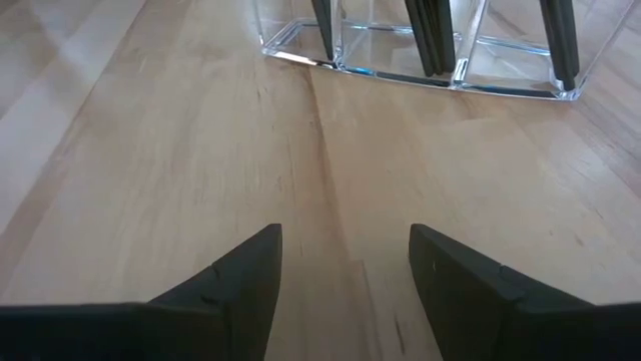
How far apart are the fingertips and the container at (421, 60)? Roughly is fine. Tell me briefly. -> 13 cm from the fingertips.
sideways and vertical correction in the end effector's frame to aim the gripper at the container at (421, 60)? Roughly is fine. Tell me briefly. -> Shift 5 cm right and 6 cm up.
